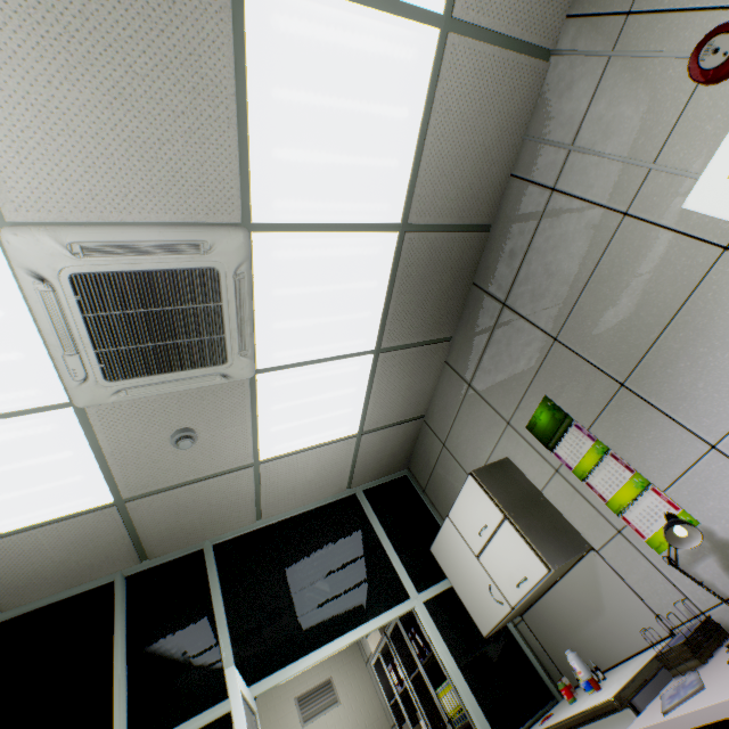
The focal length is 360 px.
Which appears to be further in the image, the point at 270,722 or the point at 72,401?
the point at 270,722

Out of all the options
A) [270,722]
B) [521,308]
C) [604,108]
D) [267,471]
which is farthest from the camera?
[270,722]

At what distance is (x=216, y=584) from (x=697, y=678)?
10.6 feet

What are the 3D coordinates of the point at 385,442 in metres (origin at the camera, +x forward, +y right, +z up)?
(3.90, 0.23, -0.83)

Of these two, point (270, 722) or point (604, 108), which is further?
point (270, 722)

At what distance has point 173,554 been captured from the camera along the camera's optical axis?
3332 millimetres

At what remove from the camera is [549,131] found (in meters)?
2.25

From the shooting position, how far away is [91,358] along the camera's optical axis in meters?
1.92

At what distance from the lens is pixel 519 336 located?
8.86ft

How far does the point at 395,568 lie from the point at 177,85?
12.8ft

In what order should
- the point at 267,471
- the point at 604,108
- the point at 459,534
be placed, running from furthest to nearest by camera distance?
the point at 267,471 → the point at 459,534 → the point at 604,108

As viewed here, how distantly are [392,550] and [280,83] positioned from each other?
12.4ft

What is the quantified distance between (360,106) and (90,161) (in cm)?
126

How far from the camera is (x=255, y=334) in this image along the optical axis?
238cm

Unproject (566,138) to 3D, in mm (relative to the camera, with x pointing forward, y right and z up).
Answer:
(2168, 1203, 1345)

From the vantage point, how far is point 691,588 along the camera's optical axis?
1984mm

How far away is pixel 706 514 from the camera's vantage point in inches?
73.6

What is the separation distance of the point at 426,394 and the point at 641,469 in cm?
190

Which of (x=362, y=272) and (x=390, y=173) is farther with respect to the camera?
(x=362, y=272)

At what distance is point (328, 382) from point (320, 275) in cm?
94

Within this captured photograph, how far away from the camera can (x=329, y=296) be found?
246 centimetres

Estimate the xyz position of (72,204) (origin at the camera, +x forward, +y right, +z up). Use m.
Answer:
(1.57, -1.26, 0.69)

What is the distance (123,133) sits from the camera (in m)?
1.51
